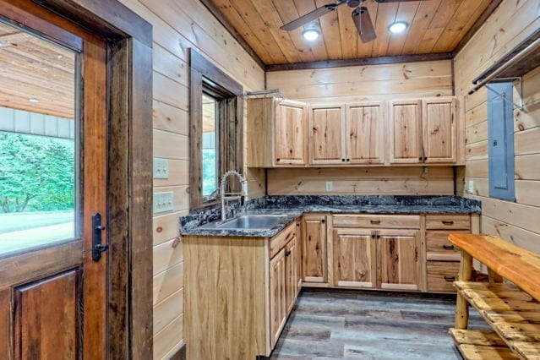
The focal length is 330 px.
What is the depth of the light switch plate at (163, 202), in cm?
192.9
